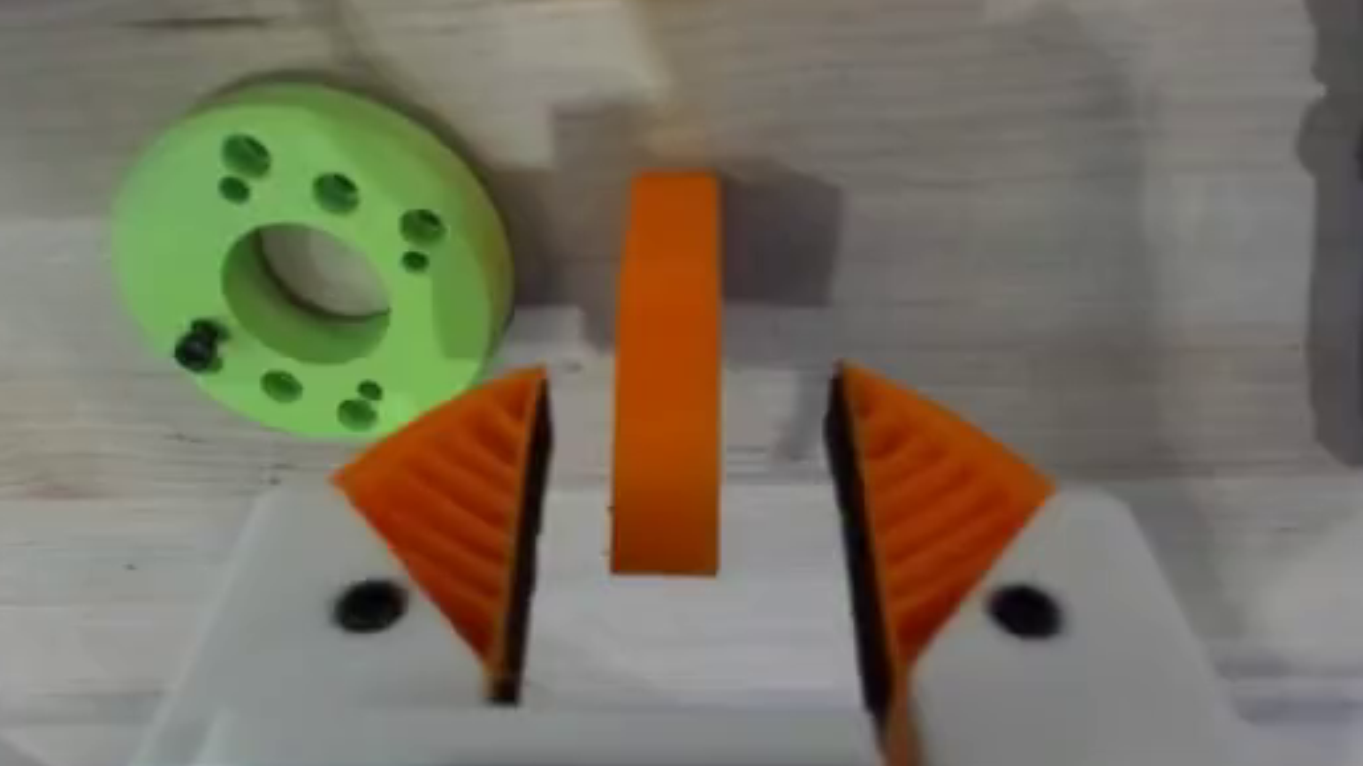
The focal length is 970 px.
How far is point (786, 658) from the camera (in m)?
0.320
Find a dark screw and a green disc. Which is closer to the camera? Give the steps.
Dark screw: pixel (372, 605), depth: about 12.3 cm
Green disc: pixel (295, 155), depth: about 20.1 cm
Depths: 12.3 < 20.1
Closer: dark screw
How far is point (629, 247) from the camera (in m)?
0.191
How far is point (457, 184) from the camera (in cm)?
21.1
